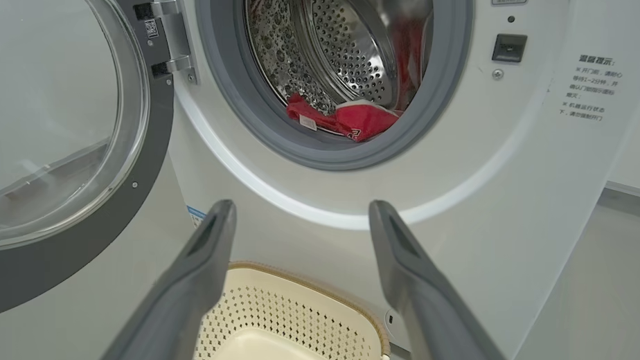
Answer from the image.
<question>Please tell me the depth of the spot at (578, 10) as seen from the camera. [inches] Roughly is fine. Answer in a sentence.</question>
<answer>From where the picture was taken, the spot at (578, 10) is about 10 inches away.</answer>
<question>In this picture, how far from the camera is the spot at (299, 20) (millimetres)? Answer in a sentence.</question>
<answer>The spot at (299, 20) sits 729 millimetres from the camera.</answer>
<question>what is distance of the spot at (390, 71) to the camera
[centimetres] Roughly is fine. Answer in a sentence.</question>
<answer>The depth of the spot at (390, 71) is 71 centimetres.</answer>
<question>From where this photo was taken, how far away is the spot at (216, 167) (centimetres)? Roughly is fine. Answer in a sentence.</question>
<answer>The spot at (216, 167) appears at a camera distance of 51 centimetres.</answer>
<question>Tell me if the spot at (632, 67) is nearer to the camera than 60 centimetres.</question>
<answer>Yes.</answer>
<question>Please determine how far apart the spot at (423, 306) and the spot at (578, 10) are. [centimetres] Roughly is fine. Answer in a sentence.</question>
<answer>The spot at (423, 306) and the spot at (578, 10) are 27 centimetres apart.</answer>
